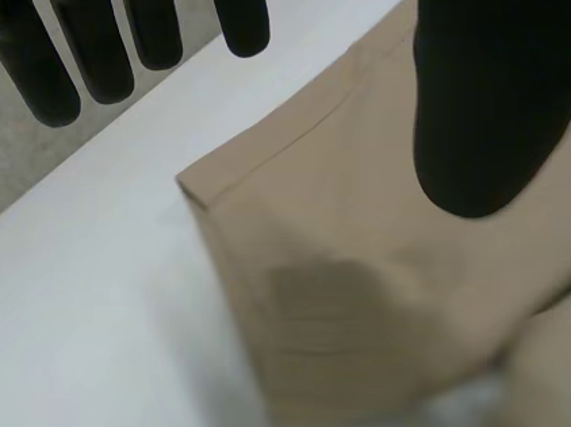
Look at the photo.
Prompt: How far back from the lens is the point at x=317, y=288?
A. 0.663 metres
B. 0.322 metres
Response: B

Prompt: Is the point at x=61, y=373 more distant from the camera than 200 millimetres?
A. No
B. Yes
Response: B

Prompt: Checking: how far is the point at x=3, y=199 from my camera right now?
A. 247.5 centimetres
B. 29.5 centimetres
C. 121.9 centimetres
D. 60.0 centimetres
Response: D

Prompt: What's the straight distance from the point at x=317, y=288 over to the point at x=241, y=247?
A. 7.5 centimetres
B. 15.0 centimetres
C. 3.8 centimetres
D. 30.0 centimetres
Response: A

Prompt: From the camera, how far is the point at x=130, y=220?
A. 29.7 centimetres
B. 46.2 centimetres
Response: B

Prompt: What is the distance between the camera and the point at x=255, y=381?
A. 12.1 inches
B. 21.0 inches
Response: A

